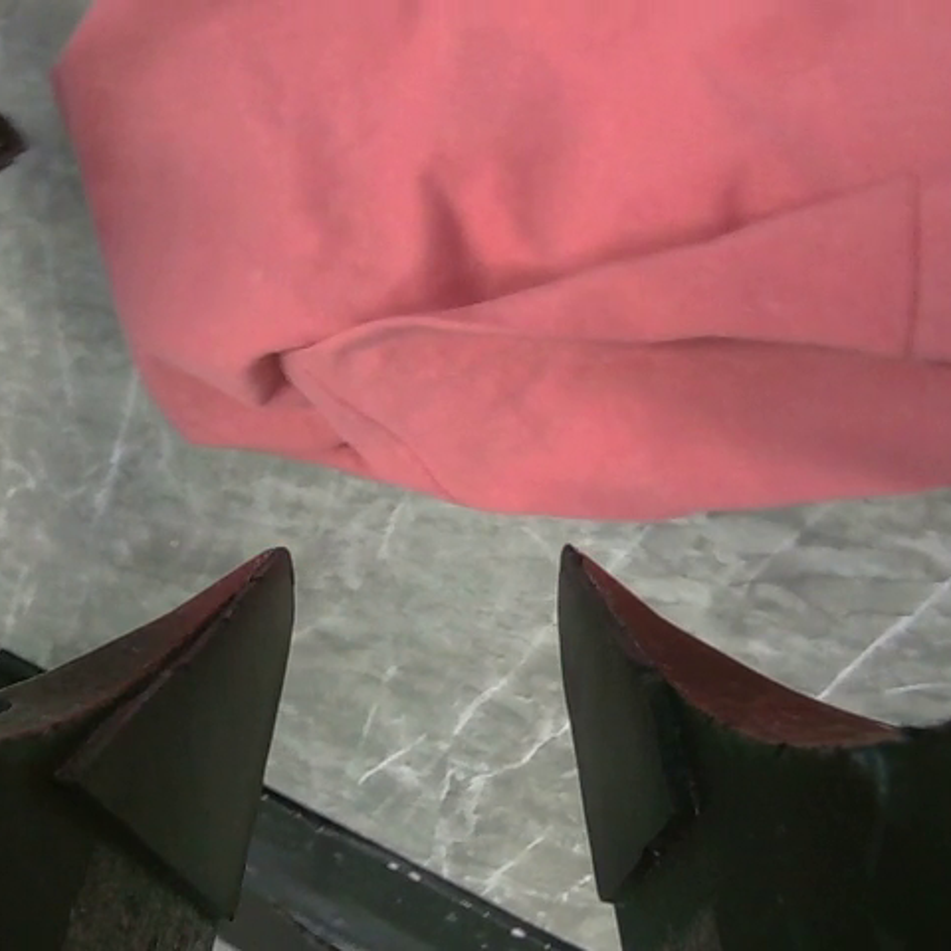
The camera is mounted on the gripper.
Q1. Fingertips to the cloth at (613, 258), what's the distance? (in m) Roughly is fine.
A1. Approx. 0.11 m.

